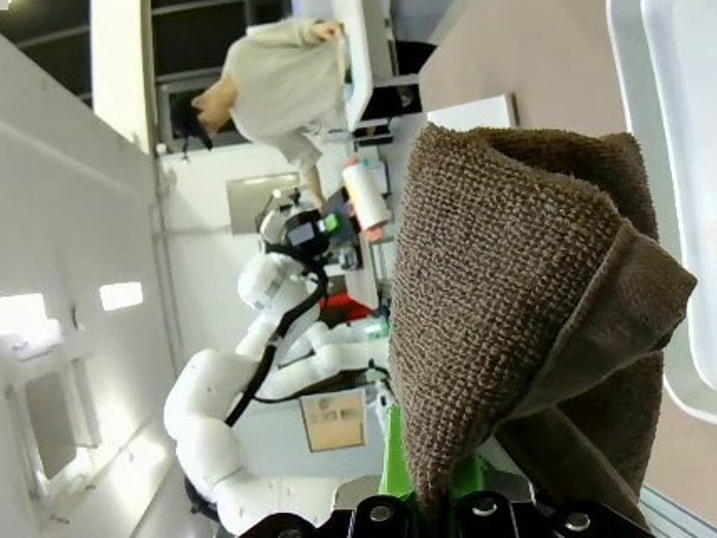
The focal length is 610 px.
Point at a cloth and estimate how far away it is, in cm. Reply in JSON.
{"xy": [540, 297], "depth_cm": 10.5}
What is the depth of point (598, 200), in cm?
10.4
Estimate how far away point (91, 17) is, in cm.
508.0
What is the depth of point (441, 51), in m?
1.014
